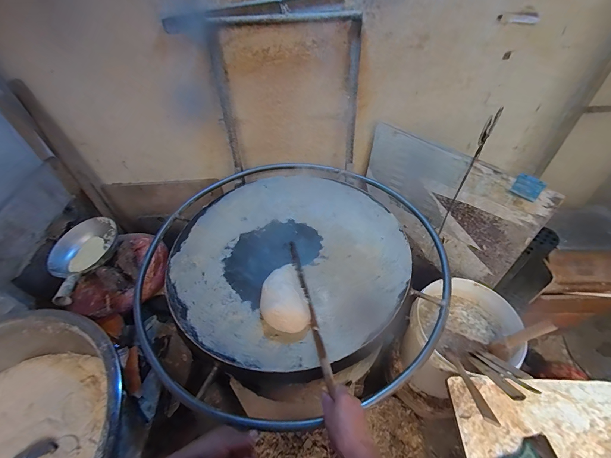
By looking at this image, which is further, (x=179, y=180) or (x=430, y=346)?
(x=179, y=180)

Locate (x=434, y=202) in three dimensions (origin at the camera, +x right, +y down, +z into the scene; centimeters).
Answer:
(46.1, -9.4, 102.9)

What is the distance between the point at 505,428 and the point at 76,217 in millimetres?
1560

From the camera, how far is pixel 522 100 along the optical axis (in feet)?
3.405

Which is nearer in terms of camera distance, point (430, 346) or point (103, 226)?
point (430, 346)

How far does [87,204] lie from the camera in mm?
1214

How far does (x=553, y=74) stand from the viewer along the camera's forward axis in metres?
0.964

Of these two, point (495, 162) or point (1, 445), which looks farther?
point (495, 162)

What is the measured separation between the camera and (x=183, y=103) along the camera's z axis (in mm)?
1120

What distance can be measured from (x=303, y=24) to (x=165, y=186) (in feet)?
2.854

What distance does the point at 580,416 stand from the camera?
0.651m

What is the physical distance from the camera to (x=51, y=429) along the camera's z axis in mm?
658

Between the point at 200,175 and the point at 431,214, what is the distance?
98.8 cm

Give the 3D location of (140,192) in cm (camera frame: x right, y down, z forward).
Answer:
(-74.3, -16.5, 129.1)

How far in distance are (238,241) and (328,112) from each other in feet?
1.939

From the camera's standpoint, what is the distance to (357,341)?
603mm

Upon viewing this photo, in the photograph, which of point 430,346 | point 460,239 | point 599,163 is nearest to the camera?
point 430,346

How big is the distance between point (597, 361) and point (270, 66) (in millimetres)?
1976

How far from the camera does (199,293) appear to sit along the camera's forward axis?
70.5 cm

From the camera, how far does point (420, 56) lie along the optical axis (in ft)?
2.989

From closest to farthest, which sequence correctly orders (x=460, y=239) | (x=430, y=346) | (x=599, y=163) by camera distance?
(x=430, y=346) → (x=460, y=239) → (x=599, y=163)

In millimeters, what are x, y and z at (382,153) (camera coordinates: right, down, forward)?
(289, -286, 1085)

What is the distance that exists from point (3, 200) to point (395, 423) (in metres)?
1.554
